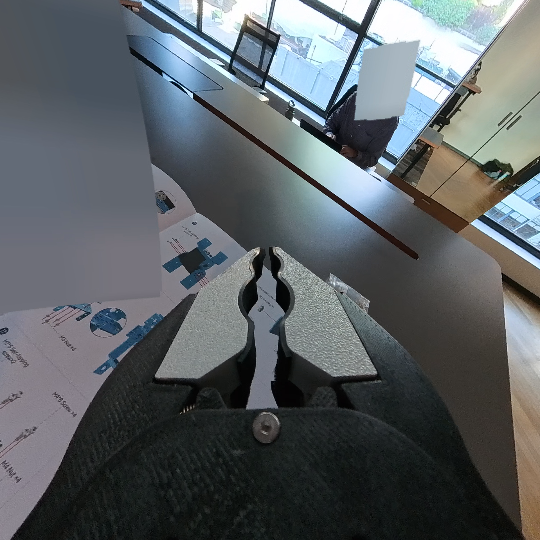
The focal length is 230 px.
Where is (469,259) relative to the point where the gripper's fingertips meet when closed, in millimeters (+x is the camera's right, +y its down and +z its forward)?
(371, -6, 267)

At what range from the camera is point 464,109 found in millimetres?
1942

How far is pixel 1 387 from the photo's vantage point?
0.470ft

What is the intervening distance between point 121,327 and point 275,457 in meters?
0.183

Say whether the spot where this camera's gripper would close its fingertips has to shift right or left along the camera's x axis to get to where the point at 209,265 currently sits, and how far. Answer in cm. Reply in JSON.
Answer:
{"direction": "left", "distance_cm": 6.3}

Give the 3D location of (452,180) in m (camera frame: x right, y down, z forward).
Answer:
(1.804, -0.886, 2.234)

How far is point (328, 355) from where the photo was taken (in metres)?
0.070

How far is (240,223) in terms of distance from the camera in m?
0.292

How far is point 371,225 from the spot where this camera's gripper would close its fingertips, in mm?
308

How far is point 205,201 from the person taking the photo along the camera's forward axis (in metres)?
0.294

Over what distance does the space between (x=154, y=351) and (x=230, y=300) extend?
32 mm

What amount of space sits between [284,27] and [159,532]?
4.239 m

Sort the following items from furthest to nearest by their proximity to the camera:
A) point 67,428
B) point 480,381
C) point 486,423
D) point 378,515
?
point 480,381
point 486,423
point 67,428
point 378,515

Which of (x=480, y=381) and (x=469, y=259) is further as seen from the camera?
(x=469, y=259)

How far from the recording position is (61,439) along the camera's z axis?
0.139 metres

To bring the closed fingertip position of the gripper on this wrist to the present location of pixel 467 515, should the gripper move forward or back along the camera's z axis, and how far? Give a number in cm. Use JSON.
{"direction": "back", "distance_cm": 11.4}

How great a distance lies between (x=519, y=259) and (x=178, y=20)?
5780 mm

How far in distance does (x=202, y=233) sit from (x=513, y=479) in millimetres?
391

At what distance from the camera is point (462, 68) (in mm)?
2261

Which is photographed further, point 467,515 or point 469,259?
point 469,259

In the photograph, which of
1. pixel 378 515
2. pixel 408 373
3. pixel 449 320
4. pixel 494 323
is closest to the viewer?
pixel 378 515

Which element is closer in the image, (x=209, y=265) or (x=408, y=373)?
(x=408, y=373)

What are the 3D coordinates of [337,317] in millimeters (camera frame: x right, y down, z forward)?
(25, 17, 84)

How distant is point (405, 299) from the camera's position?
1.004ft

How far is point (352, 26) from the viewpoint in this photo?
2525 mm

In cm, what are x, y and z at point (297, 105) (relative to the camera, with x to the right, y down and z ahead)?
(37.8, -229.8, 315.7)

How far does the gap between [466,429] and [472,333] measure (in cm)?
13.6
